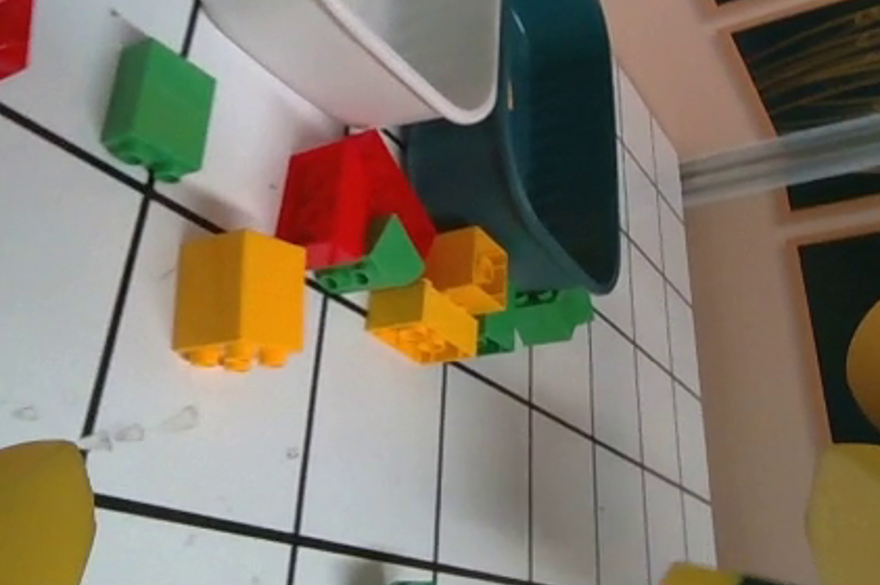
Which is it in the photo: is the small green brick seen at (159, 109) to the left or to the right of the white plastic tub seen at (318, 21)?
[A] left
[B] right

[A] left

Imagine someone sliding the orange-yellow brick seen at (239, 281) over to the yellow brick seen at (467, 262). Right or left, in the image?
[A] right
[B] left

[A] right

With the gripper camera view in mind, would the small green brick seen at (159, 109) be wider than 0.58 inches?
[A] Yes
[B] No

[A] Yes

